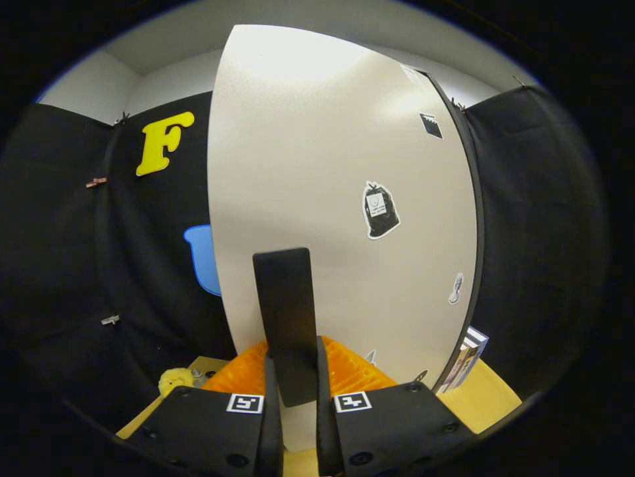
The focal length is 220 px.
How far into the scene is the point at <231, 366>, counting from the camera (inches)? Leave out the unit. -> 3.6
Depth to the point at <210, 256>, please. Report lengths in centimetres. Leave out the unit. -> 66.7
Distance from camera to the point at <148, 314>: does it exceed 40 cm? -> Yes
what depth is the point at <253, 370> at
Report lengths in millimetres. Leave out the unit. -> 90
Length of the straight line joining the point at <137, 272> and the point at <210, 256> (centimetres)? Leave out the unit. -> 36.0
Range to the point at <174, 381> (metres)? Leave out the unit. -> 0.372
